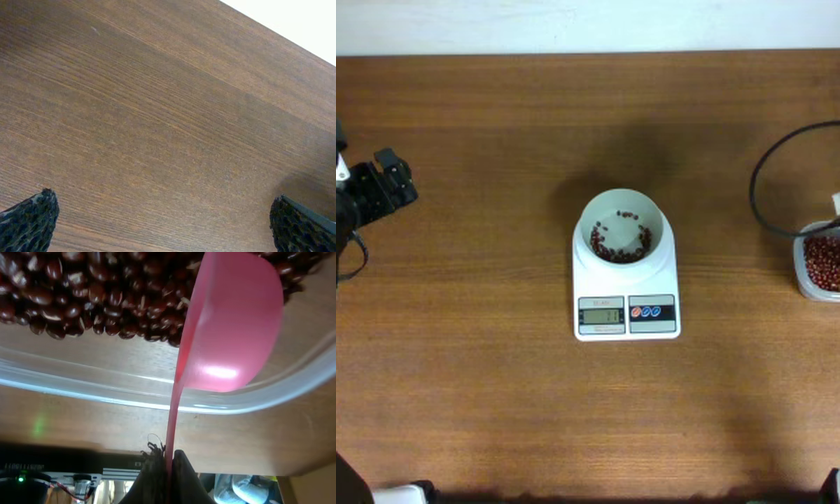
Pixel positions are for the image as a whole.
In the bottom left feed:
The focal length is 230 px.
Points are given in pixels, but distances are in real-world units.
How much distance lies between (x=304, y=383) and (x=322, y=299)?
0.332 feet

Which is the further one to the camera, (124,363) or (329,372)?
(329,372)

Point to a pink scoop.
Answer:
[229,330]

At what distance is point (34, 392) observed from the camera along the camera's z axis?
21.2 cm

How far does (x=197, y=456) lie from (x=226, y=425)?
10.8cm

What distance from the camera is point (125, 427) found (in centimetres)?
27.7

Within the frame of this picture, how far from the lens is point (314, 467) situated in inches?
18.23

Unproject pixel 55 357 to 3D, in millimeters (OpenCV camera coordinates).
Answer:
(-88, -16, 178)

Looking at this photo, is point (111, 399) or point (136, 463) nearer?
point (111, 399)

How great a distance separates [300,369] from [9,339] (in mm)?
242

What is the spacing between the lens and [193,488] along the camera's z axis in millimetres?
61

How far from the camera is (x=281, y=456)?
39.5 centimetres

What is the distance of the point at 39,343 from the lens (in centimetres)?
16.6

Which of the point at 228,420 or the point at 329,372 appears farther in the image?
the point at 228,420

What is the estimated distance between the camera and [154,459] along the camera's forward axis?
82mm

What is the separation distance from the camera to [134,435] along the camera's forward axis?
0.965 feet

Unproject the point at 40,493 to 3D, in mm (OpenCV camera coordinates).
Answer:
(-163, 149, 292)

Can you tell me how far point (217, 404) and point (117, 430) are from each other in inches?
4.97
